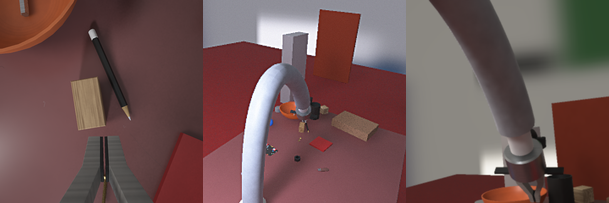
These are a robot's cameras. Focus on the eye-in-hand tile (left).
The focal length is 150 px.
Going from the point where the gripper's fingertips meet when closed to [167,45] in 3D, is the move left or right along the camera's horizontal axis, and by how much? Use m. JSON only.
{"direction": "right", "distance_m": 0.077}

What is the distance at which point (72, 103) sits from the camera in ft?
0.583

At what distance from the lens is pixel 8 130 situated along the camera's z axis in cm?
18.0

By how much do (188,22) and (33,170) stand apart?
0.253 meters

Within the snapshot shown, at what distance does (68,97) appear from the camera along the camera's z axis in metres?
0.178

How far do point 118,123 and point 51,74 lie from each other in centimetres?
10.0

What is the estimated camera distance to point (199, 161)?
0.161 meters

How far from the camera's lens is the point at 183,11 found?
0.177m

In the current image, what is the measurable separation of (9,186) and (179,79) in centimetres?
23.6

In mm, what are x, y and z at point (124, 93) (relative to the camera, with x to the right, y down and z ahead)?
(27, -9, 176)

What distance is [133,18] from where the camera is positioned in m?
0.180

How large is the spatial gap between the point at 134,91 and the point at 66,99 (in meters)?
0.081

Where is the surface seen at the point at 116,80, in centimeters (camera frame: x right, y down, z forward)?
(1.7, -2.4, 17.2)

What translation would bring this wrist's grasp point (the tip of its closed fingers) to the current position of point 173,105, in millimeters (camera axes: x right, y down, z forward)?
(82, -23, 75)

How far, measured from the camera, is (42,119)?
17.8 centimetres

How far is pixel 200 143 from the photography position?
0.162 m

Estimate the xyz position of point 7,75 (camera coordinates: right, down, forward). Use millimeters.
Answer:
(-116, -32, 183)

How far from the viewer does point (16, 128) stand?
17.9cm

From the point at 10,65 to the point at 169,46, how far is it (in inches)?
7.65

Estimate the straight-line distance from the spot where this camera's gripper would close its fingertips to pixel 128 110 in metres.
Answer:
0.079

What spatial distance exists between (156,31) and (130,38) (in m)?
0.032
